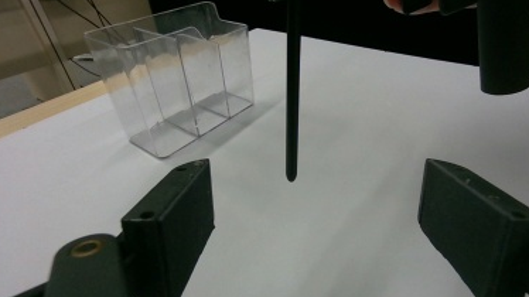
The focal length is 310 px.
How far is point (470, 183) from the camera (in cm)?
7.9
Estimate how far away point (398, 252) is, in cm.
19.9
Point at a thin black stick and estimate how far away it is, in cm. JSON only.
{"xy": [293, 3], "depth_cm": 11.9}
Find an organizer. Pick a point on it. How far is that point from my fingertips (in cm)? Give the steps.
Where the fingertips would meet: pixel (319, 176), depth ≈ 11.4 cm
Organizer: pixel (170, 55), depth ≈ 23.7 cm
Forward = object depth - fingertip depth = 23.7 - 11.4 = 12.3 cm
Right of the fingertips ≈ -10.5 cm
Down from the fingertips ≈ -8.6 cm
Distance = √(forward² + right² + down²) = √(12.3² + (-10.5)² + (-8.6)²) = 18.3 cm
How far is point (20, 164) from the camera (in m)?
0.274
